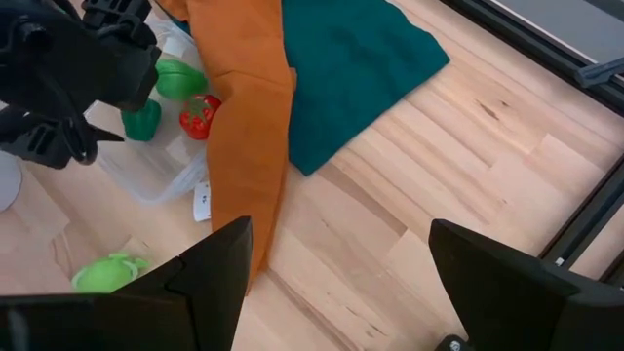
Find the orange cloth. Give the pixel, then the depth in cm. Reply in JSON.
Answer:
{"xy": [246, 128], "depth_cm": 31.6}

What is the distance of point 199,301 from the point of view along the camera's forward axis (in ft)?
0.209

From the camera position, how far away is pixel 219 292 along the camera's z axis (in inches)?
2.93

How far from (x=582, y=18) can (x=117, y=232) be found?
0.617 m

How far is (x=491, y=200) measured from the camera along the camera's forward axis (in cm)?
34.7

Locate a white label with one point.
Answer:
(203,204)

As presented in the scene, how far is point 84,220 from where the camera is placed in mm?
404

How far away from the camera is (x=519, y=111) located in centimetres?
36.2

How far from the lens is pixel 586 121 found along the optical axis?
0.351 m

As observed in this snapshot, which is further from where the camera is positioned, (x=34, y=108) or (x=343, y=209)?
(x=343, y=209)

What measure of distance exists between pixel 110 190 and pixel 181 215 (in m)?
0.108

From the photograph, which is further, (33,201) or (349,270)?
(33,201)

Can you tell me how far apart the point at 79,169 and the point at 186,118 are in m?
0.188

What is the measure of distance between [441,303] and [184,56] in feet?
1.453

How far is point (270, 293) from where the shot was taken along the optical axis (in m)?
0.357

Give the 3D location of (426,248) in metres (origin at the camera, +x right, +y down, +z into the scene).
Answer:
(0.129, 0.076, 0.346)

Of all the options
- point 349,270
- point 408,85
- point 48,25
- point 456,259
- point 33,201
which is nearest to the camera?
point 456,259

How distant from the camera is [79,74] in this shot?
19.4cm

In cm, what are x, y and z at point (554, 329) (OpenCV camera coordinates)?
(4.8, 3.0, 6.2)
